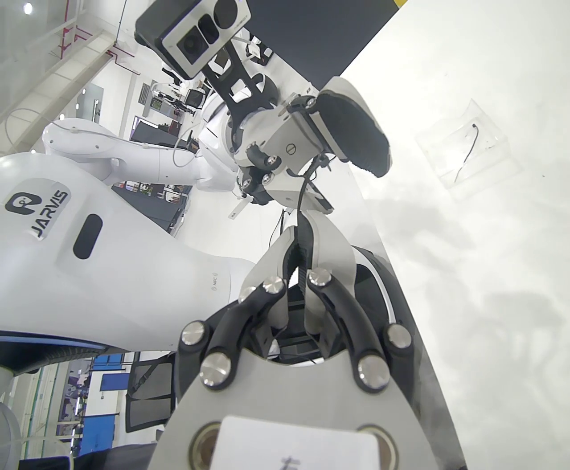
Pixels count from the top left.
further back: pixel x=210, y=35 or pixel x=194, y=257	Pixel x=194, y=257
farther of pixel x=403, y=118 and pixel x=526, y=244	Pixel x=403, y=118
depth to pixel x=461, y=67	331 millimeters
depth reading for pixel x=449, y=124	331 millimeters
camera-to-pixel x=289, y=155 distance	168 millimeters
distance from pixel x=449, y=124 to pixel x=194, y=257	534 millimeters
3D dist pixel x=526, y=244 to pixel x=289, y=155	300 millimeters
